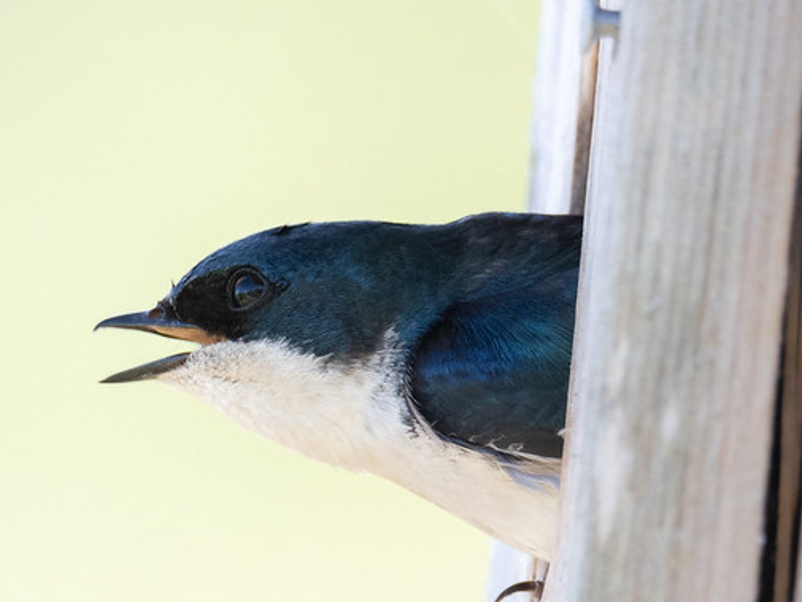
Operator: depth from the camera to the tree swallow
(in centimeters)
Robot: Approximately 26.7 cm.
